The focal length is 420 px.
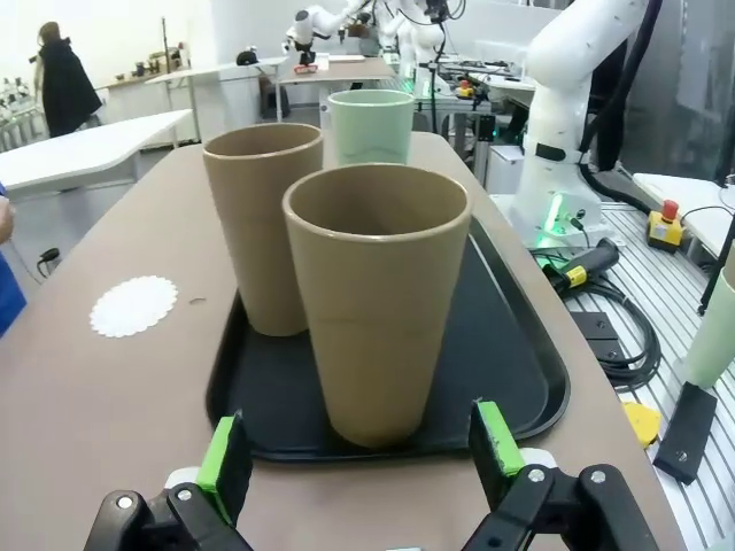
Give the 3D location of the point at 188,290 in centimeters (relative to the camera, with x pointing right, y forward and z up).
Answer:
(-17.9, 39.7, -1.1)

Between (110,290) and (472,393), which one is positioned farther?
(110,290)

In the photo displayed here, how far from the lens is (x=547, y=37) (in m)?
0.552

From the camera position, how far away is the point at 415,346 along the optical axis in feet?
0.634

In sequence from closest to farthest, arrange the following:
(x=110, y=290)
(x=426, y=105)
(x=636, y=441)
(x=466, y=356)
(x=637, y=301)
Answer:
(x=636, y=441), (x=466, y=356), (x=110, y=290), (x=637, y=301), (x=426, y=105)

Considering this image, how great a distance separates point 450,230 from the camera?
161 mm

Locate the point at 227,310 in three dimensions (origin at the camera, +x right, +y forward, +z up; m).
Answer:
(-0.127, 0.370, -0.028)

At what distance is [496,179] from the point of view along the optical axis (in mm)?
2046

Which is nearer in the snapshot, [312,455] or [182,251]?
[312,455]

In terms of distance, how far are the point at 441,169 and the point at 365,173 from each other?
0.475 meters

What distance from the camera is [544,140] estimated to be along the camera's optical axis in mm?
678

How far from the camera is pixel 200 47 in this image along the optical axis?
3.158 meters

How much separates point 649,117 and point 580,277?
3.604 m

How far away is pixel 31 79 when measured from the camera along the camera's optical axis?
330.9 centimetres

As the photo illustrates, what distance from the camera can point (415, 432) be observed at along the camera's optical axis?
0.260 meters

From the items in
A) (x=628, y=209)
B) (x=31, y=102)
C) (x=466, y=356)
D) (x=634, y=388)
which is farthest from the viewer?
(x=31, y=102)

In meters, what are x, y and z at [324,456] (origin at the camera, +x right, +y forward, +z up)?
(-0.025, 0.239, -0.108)

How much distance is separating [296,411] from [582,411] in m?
0.207

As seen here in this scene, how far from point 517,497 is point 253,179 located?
8.82 inches

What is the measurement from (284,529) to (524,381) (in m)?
0.199

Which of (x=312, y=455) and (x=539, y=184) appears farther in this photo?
(x=539, y=184)

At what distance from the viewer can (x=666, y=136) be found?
2.806 m

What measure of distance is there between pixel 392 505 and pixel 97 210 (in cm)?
328.5
